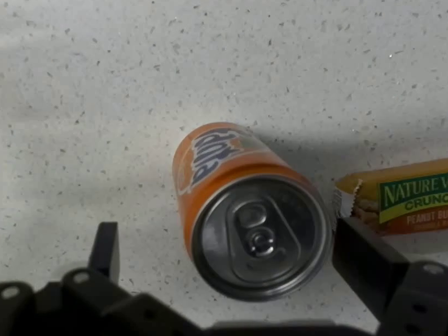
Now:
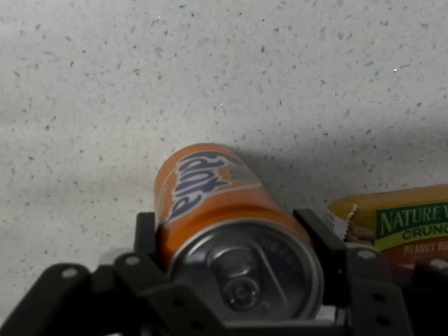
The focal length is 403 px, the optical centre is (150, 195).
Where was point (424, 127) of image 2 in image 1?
[420, 106]
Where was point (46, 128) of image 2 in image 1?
[76, 122]
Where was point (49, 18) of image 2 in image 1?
[77, 22]
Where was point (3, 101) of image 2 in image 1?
[36, 100]
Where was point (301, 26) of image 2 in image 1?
[303, 19]
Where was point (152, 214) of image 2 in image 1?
moved
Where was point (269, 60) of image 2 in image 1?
[276, 51]
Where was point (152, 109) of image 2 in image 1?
[171, 101]
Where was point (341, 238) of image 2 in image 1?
[348, 211]
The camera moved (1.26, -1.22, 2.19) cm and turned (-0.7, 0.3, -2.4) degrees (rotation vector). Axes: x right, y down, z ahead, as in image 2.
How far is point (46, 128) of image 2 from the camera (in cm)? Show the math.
In image 1: (76, 122)
Lens distortion: small
Corrected for the turn = (76, 122) rotated by (0.7, -0.3, 2.4) degrees = (77, 114)
Parallax in x = 77 - 46 = 31 px
Pixels from centre = 77 - 150 = -73 px
Depth = (focal length * move right - pixels from centre * move ahead) / parallax = (403 * 1.26 - (-73) * 2.19) / 31 = (507.78 - (-159.87)) / 31 = 667.65 / 31 = 21.5 cm
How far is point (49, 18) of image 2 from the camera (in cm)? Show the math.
In image 1: (77, 22)
Lens distortion: small
Corrected for the turn = (77, 22) rotated by (0.7, -0.3, 2.4) degrees = (82, 13)
Parallax in x = 82 - 49 = 33 px
Pixels from centre = 82 - 150 = -68 px
Depth = (focal length * move right - pixels from centre * move ahead) / parallax = (403 * 1.26 - (-68) * 2.19) / 33 = (507.78 - (-148.92)) / 33 = 656.7 / 33 = 19.9 cm
